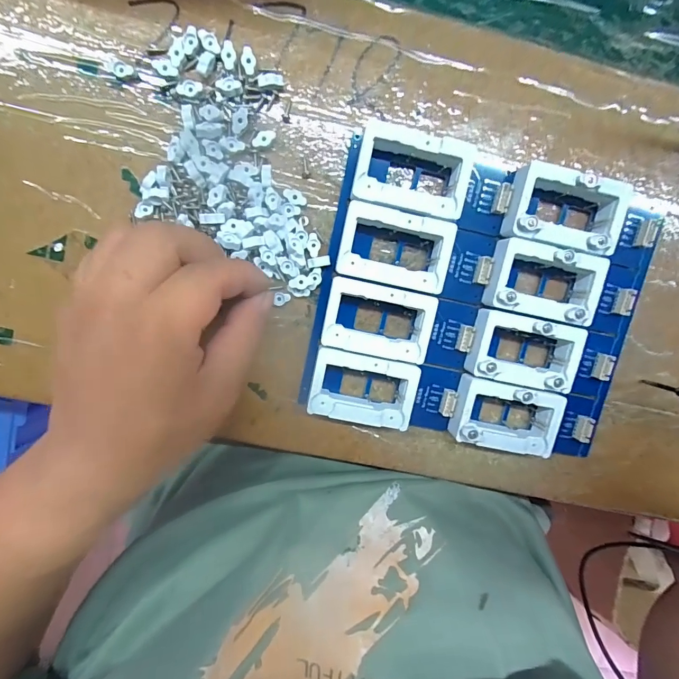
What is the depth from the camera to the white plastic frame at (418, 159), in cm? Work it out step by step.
Opposite edges: (358, 156), (469, 183)
Real size across the line of sight ≈ 6.3 cm
Size in the image = √((469 − 358)² + (183 − 156)²) = 114 px
Focal length ≈ 390 px
Distance = focal length × real size / size in the image = 390 × 6.3 / 114 = 21.6 cm
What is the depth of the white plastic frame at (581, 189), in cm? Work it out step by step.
Opposite edges: (511, 195), (623, 224)
Real size across the line of sight ≈ 6.6 cm
Size in the image = √((623 − 511)² + (224 − 195)²) = 116 px
Distance = focal length × real size / size in the image = 390 × 6.6 / 116 = 22.2 cm
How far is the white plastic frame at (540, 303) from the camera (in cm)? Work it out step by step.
Opposite edges: (492, 269), (601, 294)
Real size across the line of sight ≈ 6.5 cm
Size in the image = √((601 − 492)² + (294 − 269)²) = 112 px
Distance = focal length × real size / size in the image = 390 × 6.5 / 112 = 22.6 cm
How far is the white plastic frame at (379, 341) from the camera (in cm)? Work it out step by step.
Opposite edges: (326, 310), (431, 332)
Real size across the line of sight ≈ 6.2 cm
Size in the image = √((431 − 326)² + (332 − 310)²) = 107 px
Distance = focal length × real size / size in the image = 390 × 6.2 / 107 = 22.6 cm
